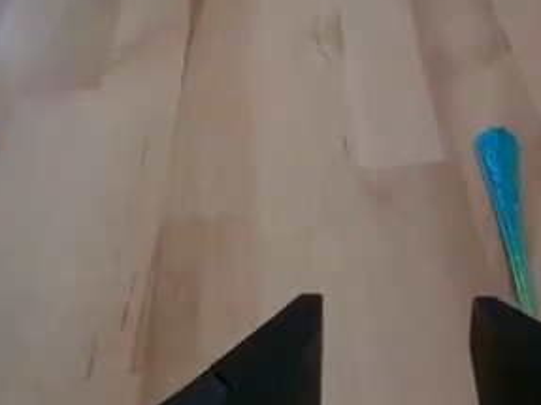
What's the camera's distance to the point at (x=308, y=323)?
9 centimetres
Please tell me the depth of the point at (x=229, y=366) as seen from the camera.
8 centimetres
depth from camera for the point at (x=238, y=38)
37 centimetres
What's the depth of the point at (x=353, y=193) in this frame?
28 centimetres
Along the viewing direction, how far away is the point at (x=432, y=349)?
22 centimetres
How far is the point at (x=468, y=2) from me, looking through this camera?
36 centimetres
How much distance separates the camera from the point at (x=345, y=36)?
36 centimetres
